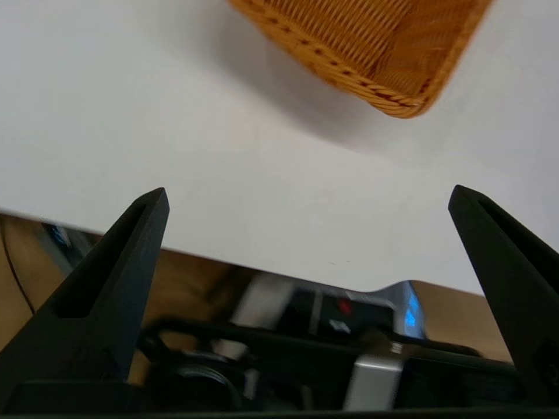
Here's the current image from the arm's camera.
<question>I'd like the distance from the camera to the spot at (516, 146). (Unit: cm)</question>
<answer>About 39.9 cm.</answer>
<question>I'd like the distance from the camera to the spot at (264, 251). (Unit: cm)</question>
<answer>About 35.3 cm.</answer>
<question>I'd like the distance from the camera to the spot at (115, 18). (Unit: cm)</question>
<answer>About 32.3 cm.</answer>
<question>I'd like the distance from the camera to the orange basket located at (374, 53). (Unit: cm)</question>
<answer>About 35.3 cm.</answer>
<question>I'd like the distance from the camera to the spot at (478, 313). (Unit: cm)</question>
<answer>About 43.4 cm.</answer>
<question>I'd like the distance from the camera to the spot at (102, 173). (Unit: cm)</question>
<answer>About 32.6 cm.</answer>
